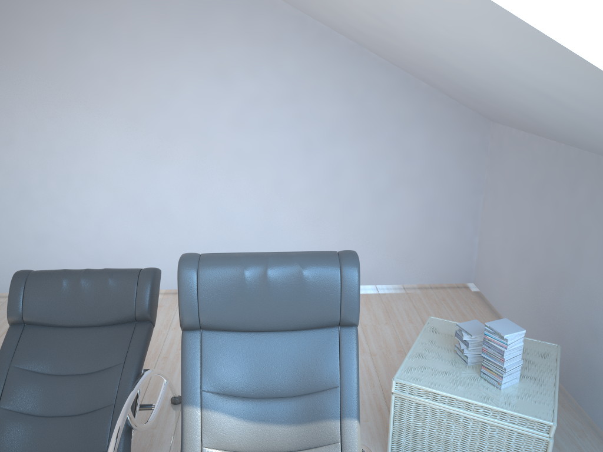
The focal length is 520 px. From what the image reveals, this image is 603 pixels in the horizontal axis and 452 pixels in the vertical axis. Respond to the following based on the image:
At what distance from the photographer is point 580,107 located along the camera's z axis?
1.98m

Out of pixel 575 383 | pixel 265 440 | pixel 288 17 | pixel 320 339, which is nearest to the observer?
pixel 265 440

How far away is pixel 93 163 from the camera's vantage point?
14.0 ft

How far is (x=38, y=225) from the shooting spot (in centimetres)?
440

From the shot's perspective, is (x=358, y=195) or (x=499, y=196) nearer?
(x=499, y=196)

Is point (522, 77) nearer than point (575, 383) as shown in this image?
Yes

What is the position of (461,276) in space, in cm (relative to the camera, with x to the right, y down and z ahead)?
(145, 46, 475)

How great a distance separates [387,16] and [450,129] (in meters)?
2.21

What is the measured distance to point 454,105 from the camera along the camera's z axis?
14.0ft

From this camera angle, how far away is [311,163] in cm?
435

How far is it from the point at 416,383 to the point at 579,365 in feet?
4.06

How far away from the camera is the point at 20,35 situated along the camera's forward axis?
12.9 ft

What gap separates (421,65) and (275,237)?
1.95m

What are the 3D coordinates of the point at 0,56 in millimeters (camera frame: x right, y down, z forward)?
(-2291, -1288, 3971)

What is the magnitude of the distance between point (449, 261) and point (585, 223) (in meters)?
1.73

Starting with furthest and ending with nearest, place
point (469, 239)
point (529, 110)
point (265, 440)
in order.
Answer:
point (469, 239) > point (529, 110) > point (265, 440)

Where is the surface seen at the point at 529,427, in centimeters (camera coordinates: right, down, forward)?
(102, 90, 233)

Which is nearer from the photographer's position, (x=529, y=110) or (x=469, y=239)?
(x=529, y=110)

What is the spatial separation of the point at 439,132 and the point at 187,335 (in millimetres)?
3007

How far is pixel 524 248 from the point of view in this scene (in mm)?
3771

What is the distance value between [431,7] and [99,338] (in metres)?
2.13

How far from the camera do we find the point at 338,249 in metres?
4.61

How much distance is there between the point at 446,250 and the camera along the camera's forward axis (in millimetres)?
4660
